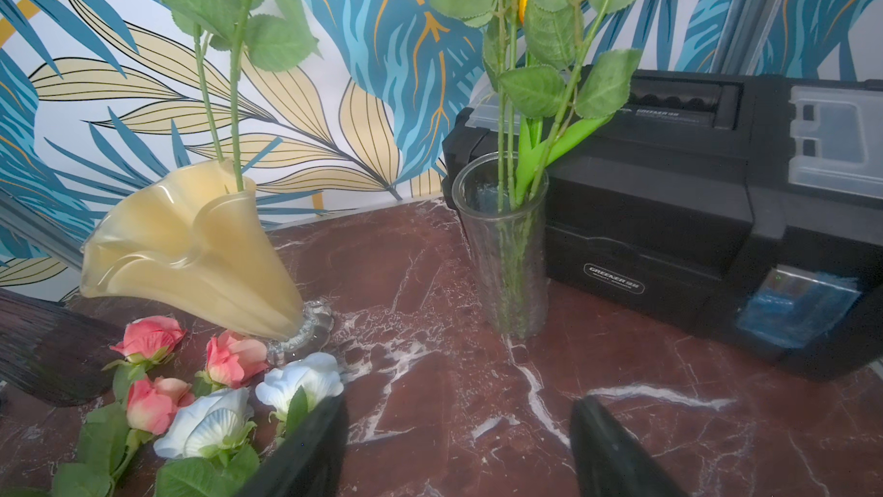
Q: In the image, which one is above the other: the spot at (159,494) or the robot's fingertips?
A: the robot's fingertips
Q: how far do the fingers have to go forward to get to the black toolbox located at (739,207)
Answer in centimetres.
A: 16
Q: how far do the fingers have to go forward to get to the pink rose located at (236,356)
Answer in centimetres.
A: 22
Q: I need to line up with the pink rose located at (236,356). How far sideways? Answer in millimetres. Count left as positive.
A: +267
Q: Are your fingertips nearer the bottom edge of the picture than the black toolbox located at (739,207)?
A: yes
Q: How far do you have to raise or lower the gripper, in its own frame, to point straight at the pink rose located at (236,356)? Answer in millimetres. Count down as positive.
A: +219
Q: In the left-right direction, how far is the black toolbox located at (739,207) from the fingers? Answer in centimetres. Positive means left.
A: -20
